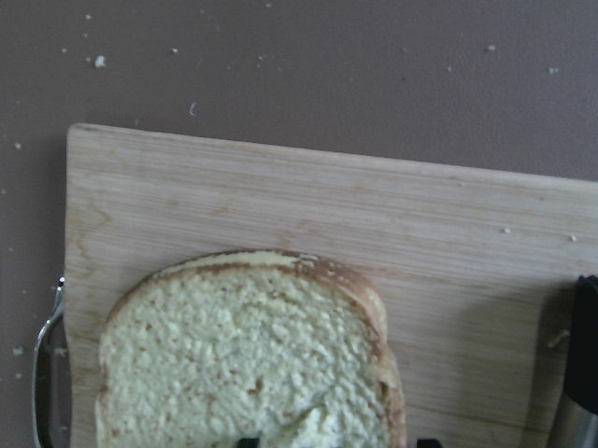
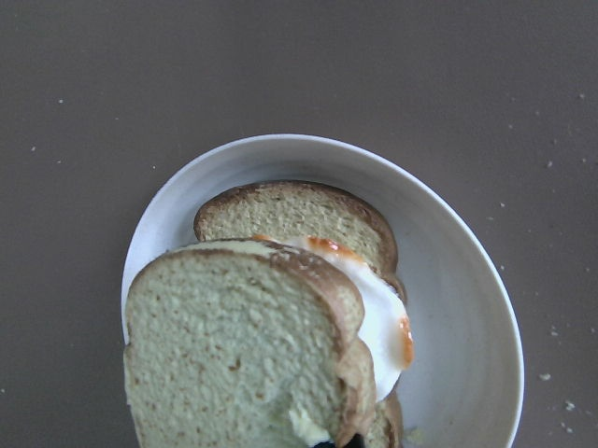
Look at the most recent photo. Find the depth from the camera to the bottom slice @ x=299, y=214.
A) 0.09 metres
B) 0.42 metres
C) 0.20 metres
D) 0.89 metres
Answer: C
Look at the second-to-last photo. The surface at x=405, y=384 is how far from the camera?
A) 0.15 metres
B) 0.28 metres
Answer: A
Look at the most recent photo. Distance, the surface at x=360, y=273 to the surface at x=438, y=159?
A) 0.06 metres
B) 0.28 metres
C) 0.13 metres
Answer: A
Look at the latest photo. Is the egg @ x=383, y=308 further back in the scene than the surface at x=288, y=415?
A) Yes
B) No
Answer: A
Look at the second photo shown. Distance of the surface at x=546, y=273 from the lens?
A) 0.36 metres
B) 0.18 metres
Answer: B
